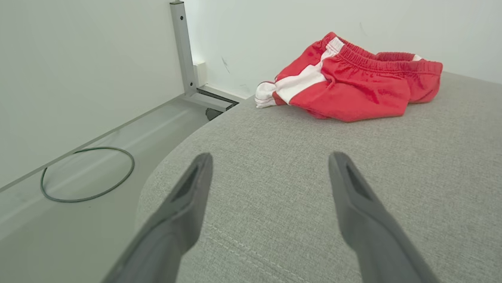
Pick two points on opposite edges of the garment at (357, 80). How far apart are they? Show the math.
Real size ≈ 20.3 cm
Edges: (284, 68), (436, 93)
Apparent size = √((436 − 284)² + (93 − 68)²) = 154 px
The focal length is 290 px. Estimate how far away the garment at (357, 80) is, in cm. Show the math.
Distance from the camera = focal length × real size ÷ apparent size = 290 × 20.3 ÷ 154 = 38.2 cm
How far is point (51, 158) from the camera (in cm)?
69.5
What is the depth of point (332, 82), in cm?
34.8
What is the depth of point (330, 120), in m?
0.349
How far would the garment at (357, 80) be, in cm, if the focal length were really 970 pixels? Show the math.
Distance from the camera = focal length × real size ÷ apparent size = 970 × 20.3 ÷ 154 = 127.9 cm
